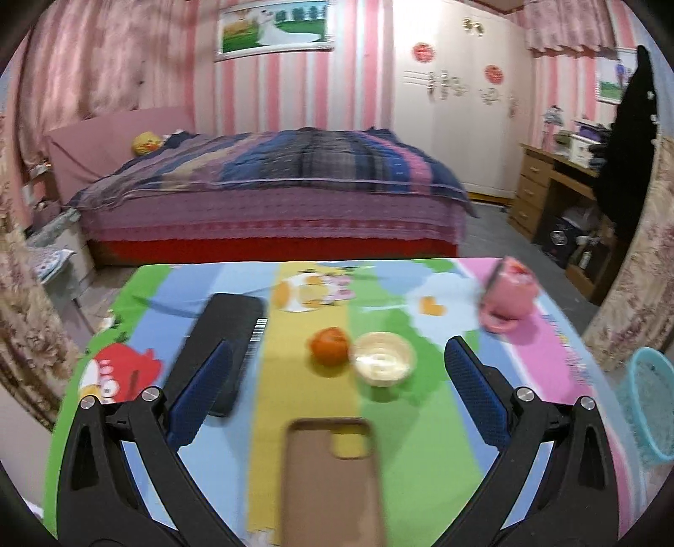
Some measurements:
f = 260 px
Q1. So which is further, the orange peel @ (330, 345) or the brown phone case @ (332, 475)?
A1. orange peel

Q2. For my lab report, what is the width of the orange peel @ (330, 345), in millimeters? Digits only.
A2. 41

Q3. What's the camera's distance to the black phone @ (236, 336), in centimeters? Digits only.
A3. 25.9

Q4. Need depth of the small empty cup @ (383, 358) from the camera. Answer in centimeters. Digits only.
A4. 25.0

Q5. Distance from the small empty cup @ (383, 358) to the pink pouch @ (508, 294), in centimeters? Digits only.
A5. 17.7

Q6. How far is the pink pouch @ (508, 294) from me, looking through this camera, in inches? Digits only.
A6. 10.7

